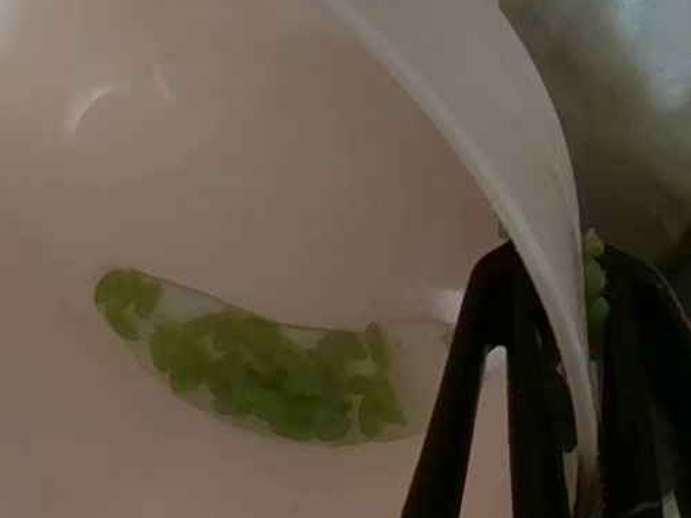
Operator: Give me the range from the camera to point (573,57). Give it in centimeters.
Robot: Approximately 40.1 cm.
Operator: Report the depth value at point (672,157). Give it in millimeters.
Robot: Roughly 405 mm from the viewpoint.
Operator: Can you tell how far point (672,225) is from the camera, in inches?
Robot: Maybe 16.5 in.
